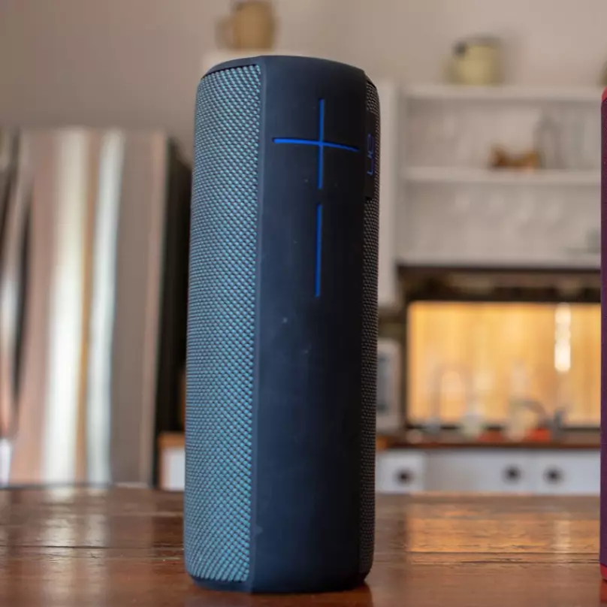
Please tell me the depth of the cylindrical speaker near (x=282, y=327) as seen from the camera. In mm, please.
About 661 millimeters from the camera.
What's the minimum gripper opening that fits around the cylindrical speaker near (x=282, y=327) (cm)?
It's about 8 centimeters across.
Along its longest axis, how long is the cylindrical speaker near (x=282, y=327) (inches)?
Maybe 9 inches.
